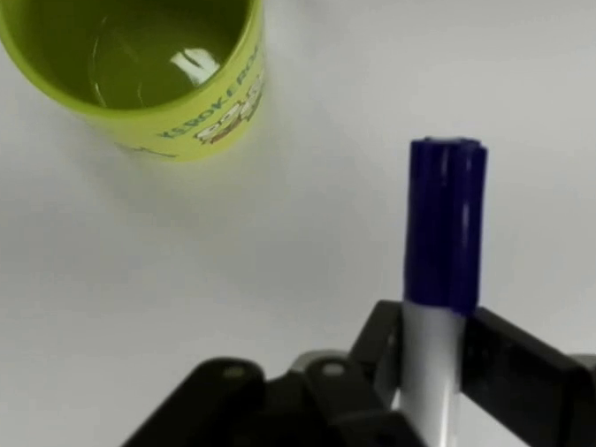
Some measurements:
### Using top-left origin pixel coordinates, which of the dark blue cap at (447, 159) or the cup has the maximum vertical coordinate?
the dark blue cap

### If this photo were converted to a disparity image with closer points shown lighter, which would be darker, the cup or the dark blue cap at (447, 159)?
the cup

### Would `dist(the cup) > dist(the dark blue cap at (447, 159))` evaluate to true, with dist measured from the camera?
yes

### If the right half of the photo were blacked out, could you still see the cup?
yes

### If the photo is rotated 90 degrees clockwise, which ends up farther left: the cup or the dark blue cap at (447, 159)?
the dark blue cap

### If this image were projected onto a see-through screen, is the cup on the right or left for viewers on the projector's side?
left

